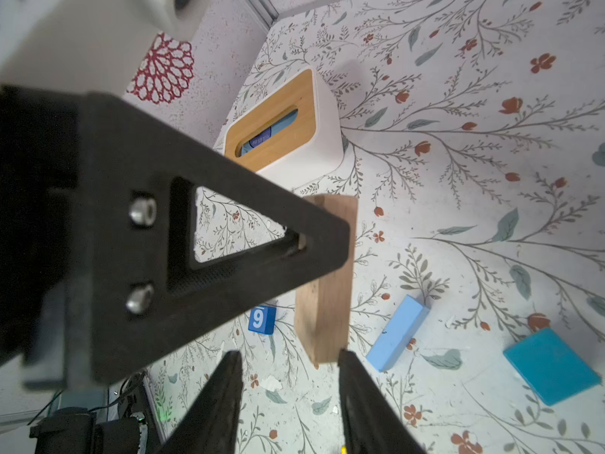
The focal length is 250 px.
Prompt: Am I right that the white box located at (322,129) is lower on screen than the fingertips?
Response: no

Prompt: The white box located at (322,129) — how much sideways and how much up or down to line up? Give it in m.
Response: 0.039 meters right, then 0.045 meters up

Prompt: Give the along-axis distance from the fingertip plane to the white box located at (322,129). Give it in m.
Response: about 0.236 meters

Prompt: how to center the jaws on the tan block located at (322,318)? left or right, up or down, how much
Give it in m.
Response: 0.012 meters right, then 0.017 meters up

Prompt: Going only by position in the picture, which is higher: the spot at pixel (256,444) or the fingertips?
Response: the fingertips

